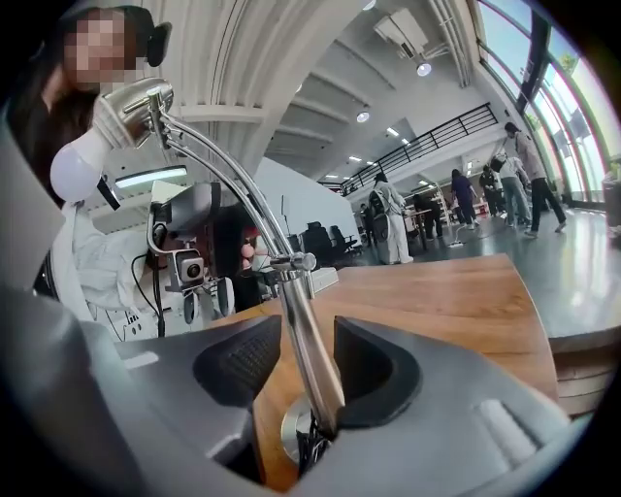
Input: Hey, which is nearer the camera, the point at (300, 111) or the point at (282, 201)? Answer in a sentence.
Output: I'd say the point at (282, 201).
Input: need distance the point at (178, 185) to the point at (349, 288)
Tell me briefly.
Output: Estimated: 373 centimetres.
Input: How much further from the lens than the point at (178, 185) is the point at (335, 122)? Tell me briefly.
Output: About 320 centimetres further away.
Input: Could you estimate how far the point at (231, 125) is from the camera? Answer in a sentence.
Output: The point at (231, 125) sits about 165 centimetres away.
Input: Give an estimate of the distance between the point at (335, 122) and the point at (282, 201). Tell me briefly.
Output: About 577 centimetres apart.
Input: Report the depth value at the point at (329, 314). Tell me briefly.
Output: Around 51 centimetres.
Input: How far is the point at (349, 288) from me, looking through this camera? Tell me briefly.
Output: 72 centimetres, roughly.
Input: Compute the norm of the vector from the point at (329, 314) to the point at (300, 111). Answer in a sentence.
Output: They're about 688 centimetres apart.
